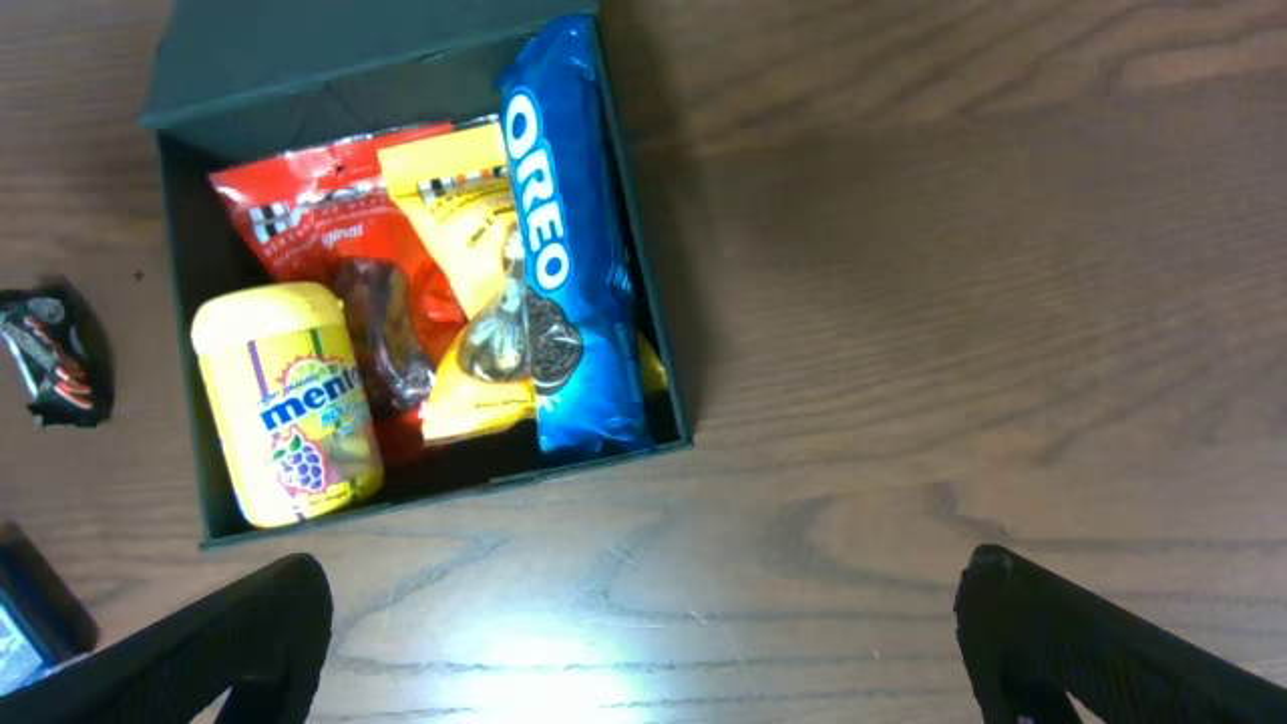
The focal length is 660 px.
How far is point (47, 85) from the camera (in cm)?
36.8
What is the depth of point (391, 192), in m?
0.304
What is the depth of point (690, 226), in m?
0.333
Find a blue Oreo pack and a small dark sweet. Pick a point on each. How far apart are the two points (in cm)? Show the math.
Blue Oreo pack: pixel (552, 113), depth ≈ 25.6 cm
Small dark sweet: pixel (51, 332), depth ≈ 33.3 cm
Offset across the image ≈ 28.1 cm
Depth offset = 33.3 − 25.6 = 7.7 cm
Straight-line distance = √(offset across the image² + depth offset²) = √(28.1² + 7.7²) = 29.1 cm
